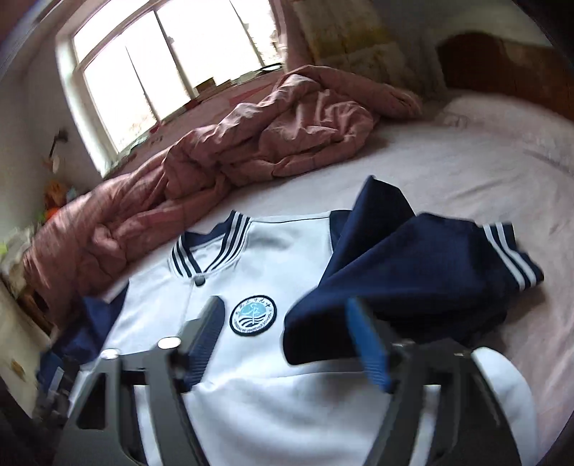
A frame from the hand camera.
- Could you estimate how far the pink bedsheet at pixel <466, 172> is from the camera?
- 28.6 centimeters.
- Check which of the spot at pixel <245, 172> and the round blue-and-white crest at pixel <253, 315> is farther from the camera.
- The spot at pixel <245, 172>.
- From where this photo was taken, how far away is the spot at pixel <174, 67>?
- 89.3 centimeters.
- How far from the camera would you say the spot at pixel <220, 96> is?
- 91.0 centimeters.
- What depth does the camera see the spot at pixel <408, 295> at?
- 12.1 centimeters.
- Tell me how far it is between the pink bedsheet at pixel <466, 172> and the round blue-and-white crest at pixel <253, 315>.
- 42.4 centimeters.
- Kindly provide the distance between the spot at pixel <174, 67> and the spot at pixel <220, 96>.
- 46.9 centimeters.
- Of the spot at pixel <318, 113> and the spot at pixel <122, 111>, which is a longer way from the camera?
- The spot at pixel <122, 111>.
